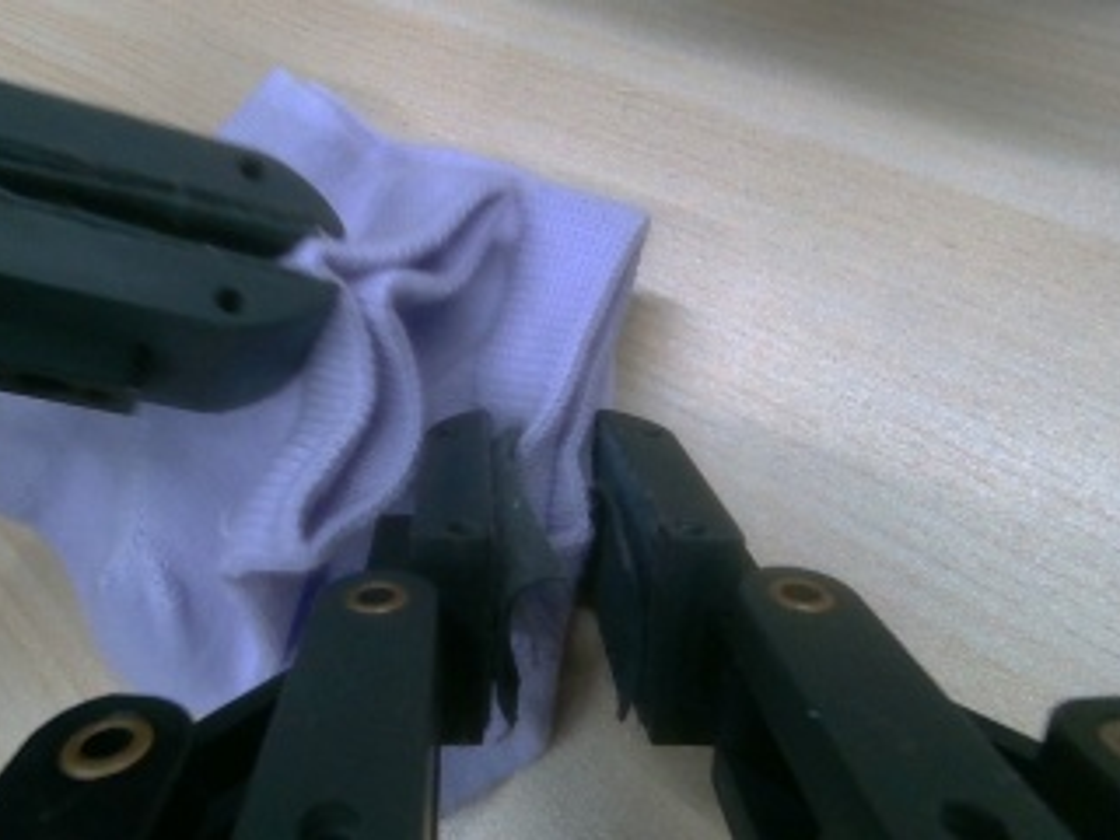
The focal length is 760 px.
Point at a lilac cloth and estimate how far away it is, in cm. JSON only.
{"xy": [484, 260], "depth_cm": 9.8}
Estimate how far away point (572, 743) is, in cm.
10.7
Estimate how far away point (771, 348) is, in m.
0.11
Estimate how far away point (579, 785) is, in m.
0.10
